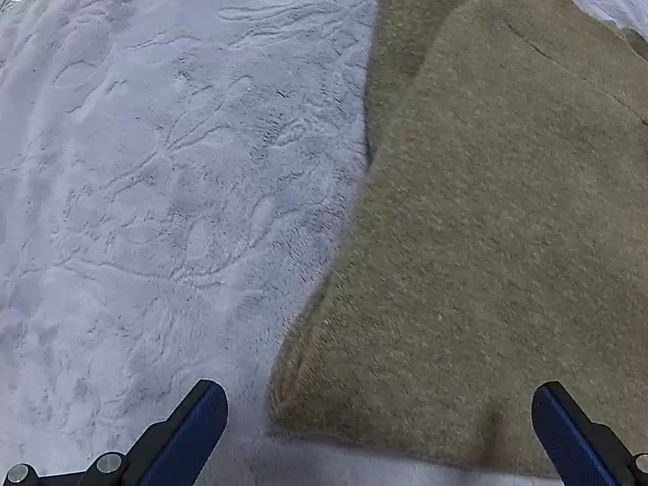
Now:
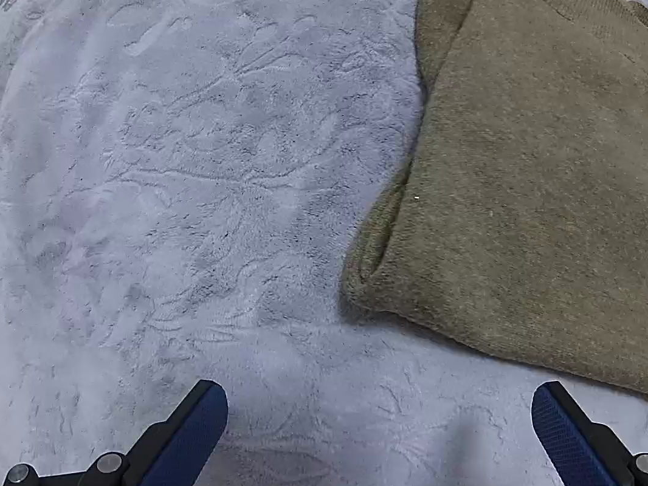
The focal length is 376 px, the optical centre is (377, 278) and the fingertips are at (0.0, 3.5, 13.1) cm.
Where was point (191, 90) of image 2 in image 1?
[125, 171]
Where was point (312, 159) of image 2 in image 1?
[245, 252]
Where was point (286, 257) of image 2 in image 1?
[216, 364]
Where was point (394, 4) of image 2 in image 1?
[343, 54]
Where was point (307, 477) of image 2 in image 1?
out of view
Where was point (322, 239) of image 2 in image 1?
[250, 347]
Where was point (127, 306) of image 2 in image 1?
[76, 399]
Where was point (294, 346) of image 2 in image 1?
[228, 454]
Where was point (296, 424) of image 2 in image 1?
out of view
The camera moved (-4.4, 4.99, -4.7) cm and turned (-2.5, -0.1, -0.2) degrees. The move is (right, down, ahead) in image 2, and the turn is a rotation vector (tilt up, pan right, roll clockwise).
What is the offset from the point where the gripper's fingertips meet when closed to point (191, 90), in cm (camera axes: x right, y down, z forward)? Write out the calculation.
Same point in image 1: (125, 171)
Lens distortion: too large to triangulate
Depth ~ 19.2 cm
Right of the camera ~ -11.6 cm
Down from the camera ~ -11.7 cm
From the fingertips = (right, down, depth) - fingertips = (-11.6, -11.7, 19.2) - (0.0, 3.5, 13.1) = (-11.6, -15.2, 6.1) cm
If I closed now, would that point be between the fingertips? no
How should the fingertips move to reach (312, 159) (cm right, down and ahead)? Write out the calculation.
Same point in image 1: (245, 252)
Lens distortion: too large to triangulate
Depth ~ 19.5 cm
Right of the camera ~ -3.5 cm
Down from the camera ~ -6.5 cm
From the fingertips = (right, down, depth) - fingertips = (-3.5, -6.5, 19.5) - (0.0, 3.5, 13.1) = (-3.5, -10.0, 6.4) cm
If I closed now, would that point be between the fingertips? no
